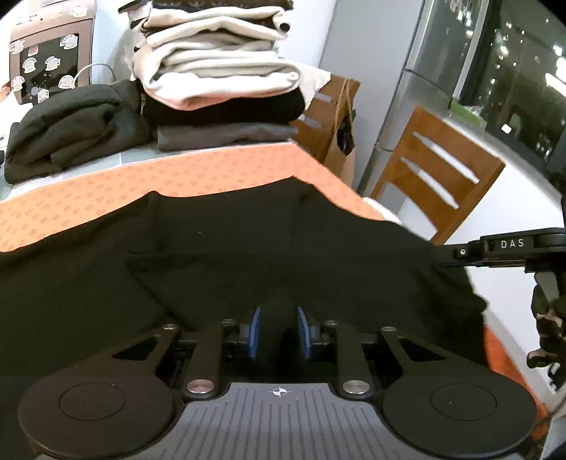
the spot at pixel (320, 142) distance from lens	922 millimeters.
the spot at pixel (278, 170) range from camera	374 millimeters.
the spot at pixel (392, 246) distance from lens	285 millimeters.
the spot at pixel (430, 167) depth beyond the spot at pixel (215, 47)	479 millimeters.
